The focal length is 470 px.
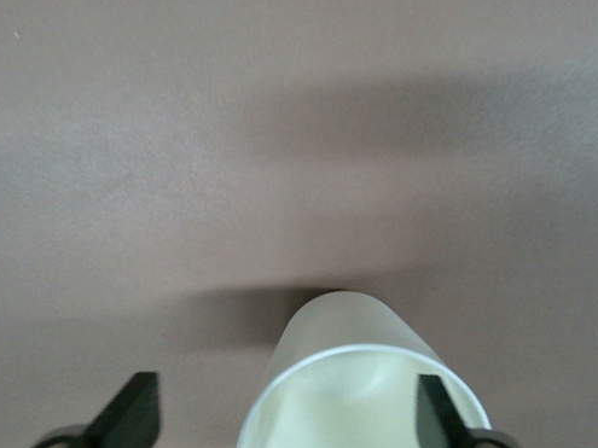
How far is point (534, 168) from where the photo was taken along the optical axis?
20.2 cm

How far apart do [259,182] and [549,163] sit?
12.8cm

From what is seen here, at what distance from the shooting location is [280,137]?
200 millimetres

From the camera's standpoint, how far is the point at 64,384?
0.721ft

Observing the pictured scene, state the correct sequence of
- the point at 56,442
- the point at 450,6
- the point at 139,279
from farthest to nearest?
1. the point at 139,279
2. the point at 450,6
3. the point at 56,442

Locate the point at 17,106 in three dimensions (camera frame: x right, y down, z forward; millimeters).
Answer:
(-117, -49, 199)

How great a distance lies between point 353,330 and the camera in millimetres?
146

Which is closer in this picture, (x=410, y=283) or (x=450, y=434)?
(x=450, y=434)

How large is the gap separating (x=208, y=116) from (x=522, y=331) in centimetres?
17.3

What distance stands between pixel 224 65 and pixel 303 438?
0.155 m

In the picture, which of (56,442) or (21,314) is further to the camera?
(21,314)

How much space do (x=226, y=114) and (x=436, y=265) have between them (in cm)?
11.4

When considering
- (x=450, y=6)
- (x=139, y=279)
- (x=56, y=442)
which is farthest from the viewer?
(x=139, y=279)

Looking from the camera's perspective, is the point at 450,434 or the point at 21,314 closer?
the point at 450,434

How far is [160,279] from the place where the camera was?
21.1 cm

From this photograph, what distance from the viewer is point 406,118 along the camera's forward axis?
0.652 ft

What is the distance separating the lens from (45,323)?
0.215m

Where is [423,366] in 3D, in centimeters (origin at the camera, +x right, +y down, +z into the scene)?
(5.3, 6.0, 19.6)

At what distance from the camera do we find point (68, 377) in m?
0.219

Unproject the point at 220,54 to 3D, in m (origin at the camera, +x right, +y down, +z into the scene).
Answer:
(-0.032, -0.070, 0.195)

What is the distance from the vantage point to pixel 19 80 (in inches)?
7.75

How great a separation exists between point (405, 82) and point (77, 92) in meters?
0.137

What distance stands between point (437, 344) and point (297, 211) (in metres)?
0.090
